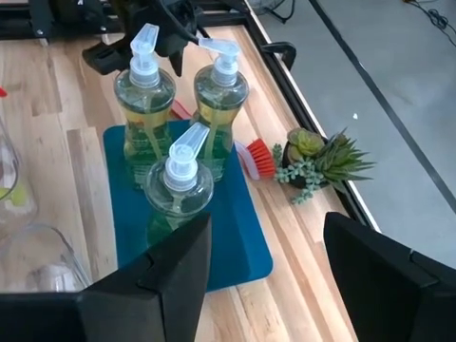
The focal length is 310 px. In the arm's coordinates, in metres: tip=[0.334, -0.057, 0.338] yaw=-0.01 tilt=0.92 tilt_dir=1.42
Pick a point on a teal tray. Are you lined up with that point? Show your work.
Teal tray: at (240, 262)
Going straight down, the gripper lands at: (205, 321)
Gap right in the picture ≈ 0.046 m
Gap up in the picture ≈ 0.078 m
Picture right, in the arm's axes = (cos(yaw), sin(yaw)) = (cos(-0.01), sin(-0.01)) = (1.000, -0.010)
Picture up, in the arm's axes = (-sin(yaw), cos(yaw)) = (0.010, 1.000)
Move = gap right · picture right + gap up · picture up = 0.046 · (1.000, -0.010) + 0.078 · (0.010, 1.000) = (0.047, 0.078) m
New position = tip + move = (0.334, -0.057) + (0.047, 0.078) = (0.381, 0.021) m
Distance to move = √(0.047² + 0.078²) = 0.091 m
Lined up (within 0.02 m)? 0.091 ≥ 0.02, so no
